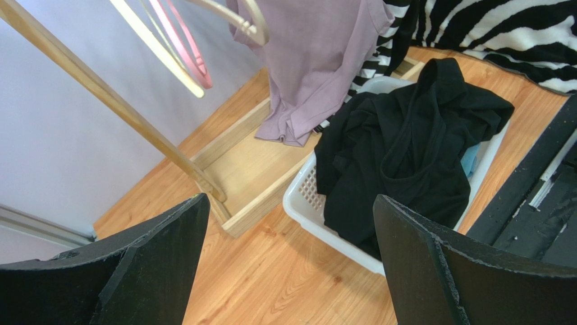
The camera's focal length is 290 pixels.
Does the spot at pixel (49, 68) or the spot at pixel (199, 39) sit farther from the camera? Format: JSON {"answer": "spot at pixel (199, 39)"}
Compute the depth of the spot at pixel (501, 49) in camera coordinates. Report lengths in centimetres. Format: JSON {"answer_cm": 62.6}
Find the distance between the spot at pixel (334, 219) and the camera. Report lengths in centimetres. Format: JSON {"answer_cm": 48.7}
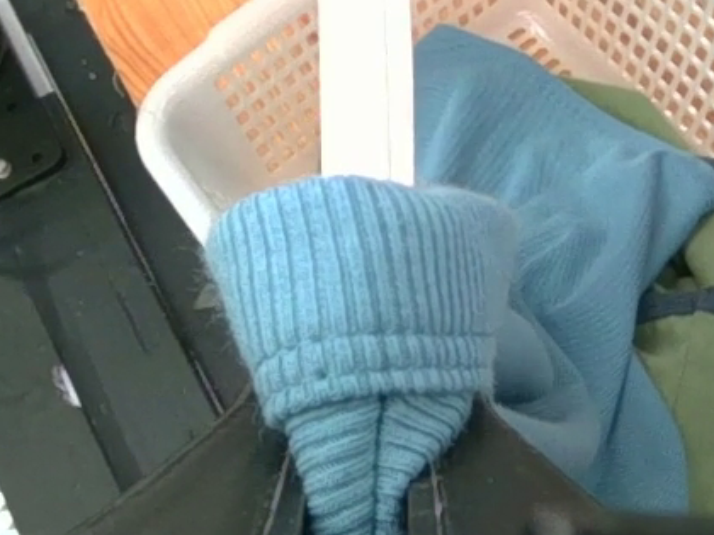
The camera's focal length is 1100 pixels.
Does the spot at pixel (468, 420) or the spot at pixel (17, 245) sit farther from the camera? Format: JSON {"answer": "spot at pixel (17, 245)"}
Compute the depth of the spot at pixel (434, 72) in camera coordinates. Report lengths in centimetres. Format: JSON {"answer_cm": 56.0}
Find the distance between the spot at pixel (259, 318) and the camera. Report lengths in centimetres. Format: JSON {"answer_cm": 9.7}
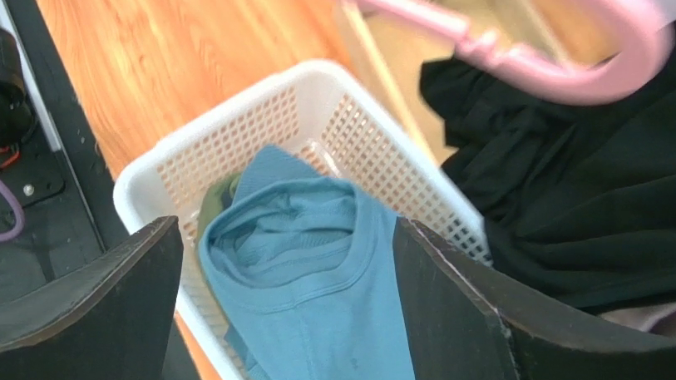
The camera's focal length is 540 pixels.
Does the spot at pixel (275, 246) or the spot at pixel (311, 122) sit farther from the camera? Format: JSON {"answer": "spot at pixel (311, 122)"}
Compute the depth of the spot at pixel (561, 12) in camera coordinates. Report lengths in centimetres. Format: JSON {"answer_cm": 76.2}
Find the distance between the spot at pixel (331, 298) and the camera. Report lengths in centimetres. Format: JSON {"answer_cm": 42.4}
